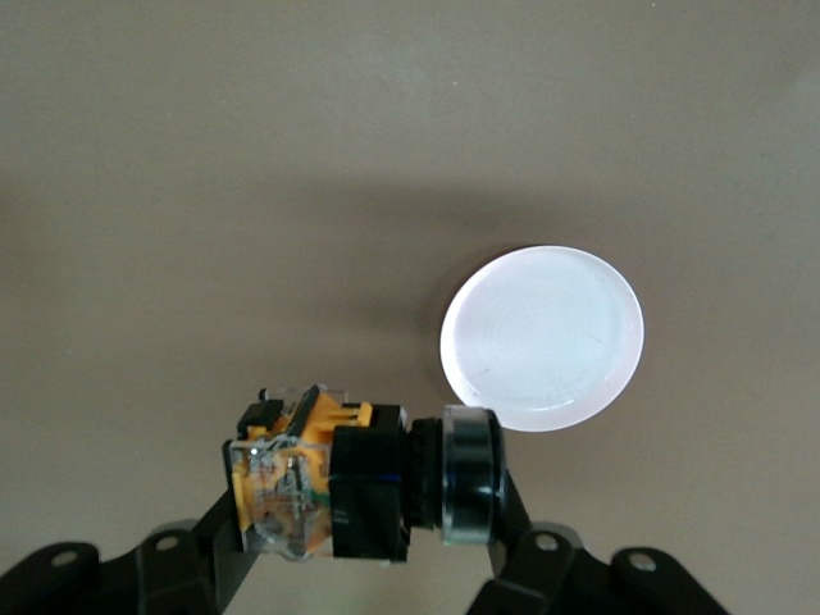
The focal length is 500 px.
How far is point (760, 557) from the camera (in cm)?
53.7
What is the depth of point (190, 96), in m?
0.409
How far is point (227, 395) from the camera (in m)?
0.497
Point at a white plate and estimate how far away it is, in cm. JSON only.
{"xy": [542, 332], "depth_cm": 46.0}
